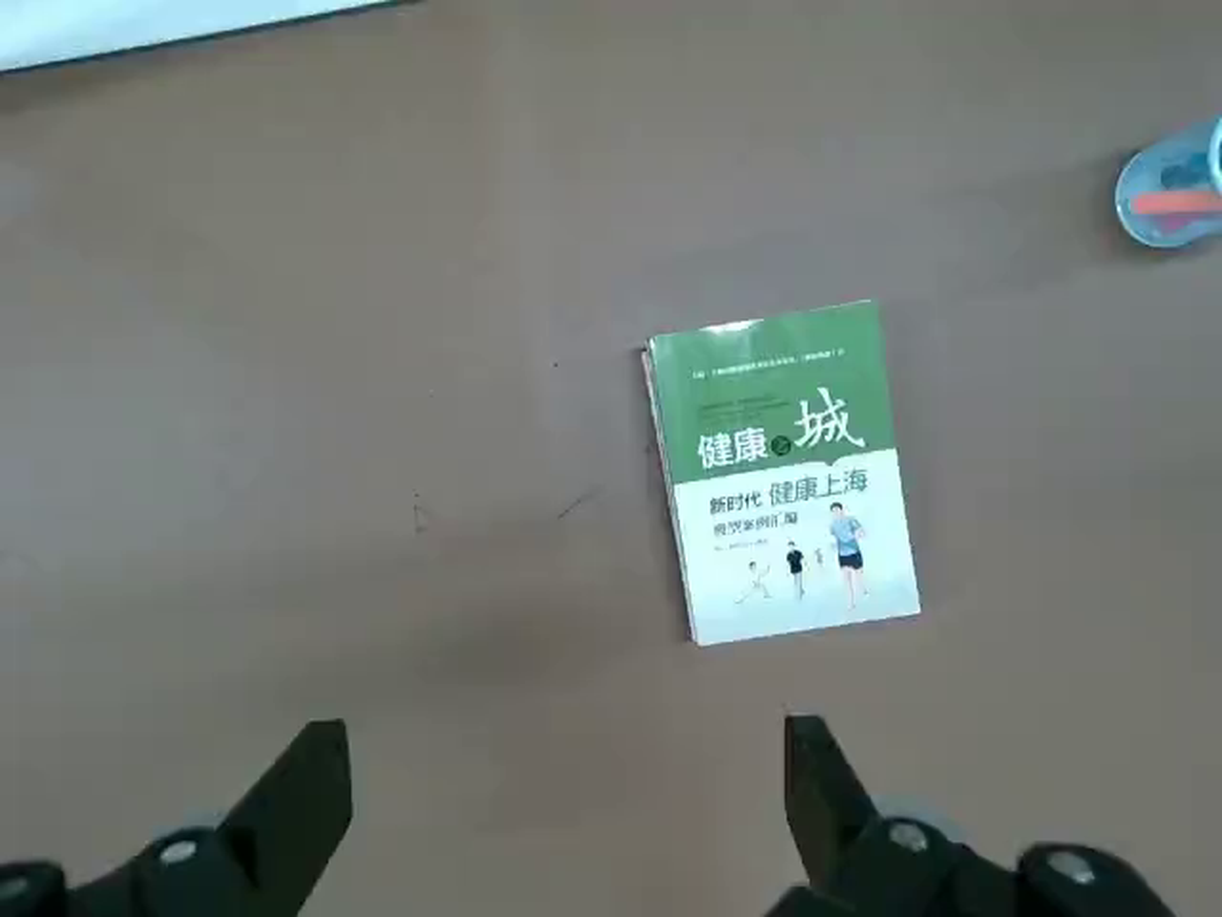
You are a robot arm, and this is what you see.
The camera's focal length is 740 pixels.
How wide is the book near 774,428, so I know how far to open the claw?
about 6.9 inches
the depth at the book near 774,428?
about 22.0 inches
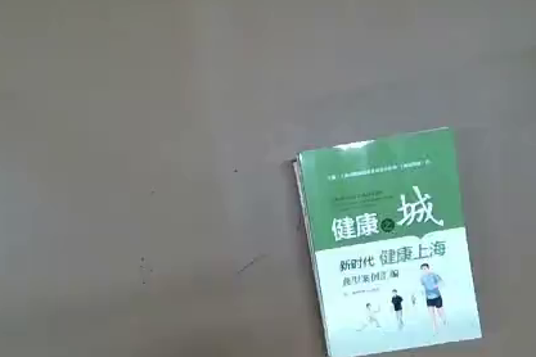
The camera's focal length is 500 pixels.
the depth at the book near 381,200?
about 21.9 inches
